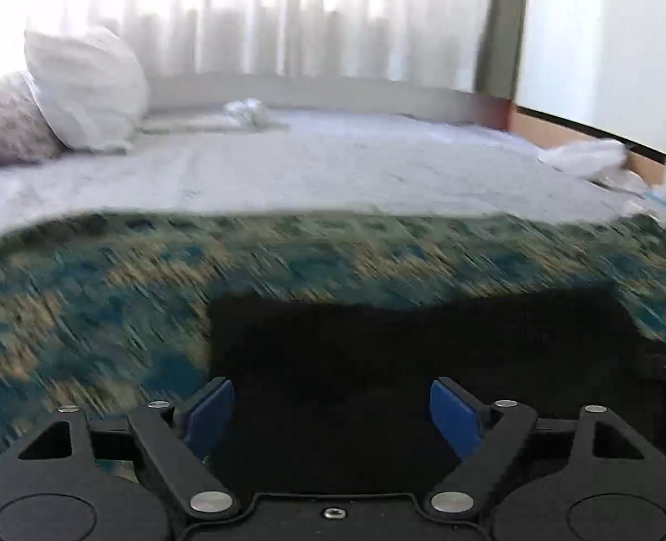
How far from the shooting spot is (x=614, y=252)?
491mm

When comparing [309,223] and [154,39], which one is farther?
[154,39]

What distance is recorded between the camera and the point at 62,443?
7.7 centimetres

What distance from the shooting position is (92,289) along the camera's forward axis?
1.063 feet

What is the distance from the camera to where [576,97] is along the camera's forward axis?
1142 millimetres

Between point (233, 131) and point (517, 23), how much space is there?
127.0 cm

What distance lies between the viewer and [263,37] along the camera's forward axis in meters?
1.339

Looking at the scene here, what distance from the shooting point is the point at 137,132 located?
3.299 ft

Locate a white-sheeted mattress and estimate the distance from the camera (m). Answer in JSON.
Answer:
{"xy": [315, 168], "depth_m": 0.730}

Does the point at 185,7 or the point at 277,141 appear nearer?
the point at 277,141

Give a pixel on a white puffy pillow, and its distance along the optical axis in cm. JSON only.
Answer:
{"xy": [83, 86], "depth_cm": 75.1}

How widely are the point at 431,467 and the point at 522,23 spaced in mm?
1772

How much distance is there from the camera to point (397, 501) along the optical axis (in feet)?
0.198

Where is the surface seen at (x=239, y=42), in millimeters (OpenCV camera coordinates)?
(-347, -847, 1330)

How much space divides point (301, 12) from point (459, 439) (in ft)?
5.228

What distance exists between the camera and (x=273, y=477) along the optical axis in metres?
0.167

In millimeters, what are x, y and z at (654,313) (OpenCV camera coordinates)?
(362, 45, 356)

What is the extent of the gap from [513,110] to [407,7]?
0.605 m

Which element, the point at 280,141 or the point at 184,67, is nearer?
the point at 280,141
